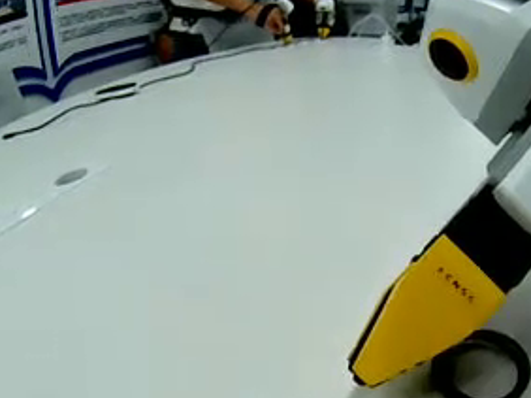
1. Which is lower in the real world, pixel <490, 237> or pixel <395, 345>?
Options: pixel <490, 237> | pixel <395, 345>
pixel <395, 345>
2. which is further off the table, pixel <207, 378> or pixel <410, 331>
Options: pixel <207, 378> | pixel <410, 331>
pixel <410, 331>
